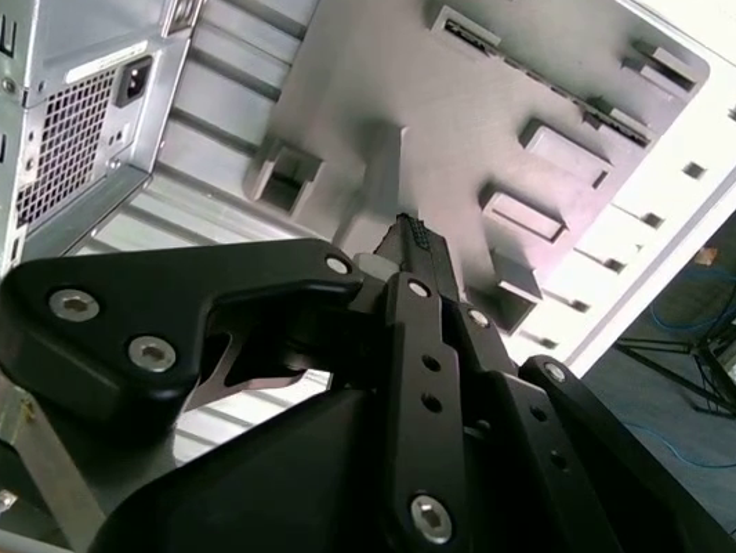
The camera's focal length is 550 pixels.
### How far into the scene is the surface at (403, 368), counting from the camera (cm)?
Depth: 9.0cm.

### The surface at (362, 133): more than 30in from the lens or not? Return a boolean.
False

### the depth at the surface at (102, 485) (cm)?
Roughly 6.8cm.

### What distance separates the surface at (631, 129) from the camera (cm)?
Its depth is about 30.4cm.

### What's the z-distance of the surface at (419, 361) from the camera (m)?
The surface at (419, 361) sits about 0.095m away.

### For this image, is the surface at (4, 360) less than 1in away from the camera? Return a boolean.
False

